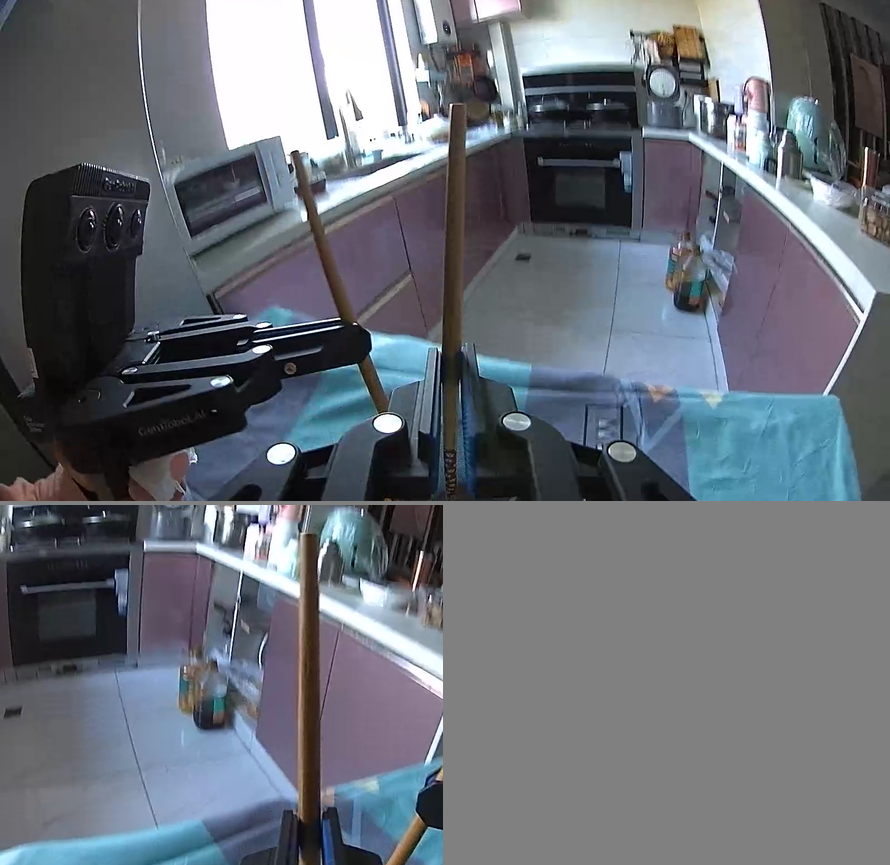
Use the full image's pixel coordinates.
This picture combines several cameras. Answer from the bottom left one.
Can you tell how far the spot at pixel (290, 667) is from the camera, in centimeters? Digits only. 132.9
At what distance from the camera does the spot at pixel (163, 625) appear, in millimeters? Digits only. 2422
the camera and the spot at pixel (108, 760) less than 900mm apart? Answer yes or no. No
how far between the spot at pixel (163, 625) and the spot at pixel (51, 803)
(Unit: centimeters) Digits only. 137.1
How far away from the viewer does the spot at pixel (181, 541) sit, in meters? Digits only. 2.278
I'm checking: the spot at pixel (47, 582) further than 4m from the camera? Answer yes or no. No
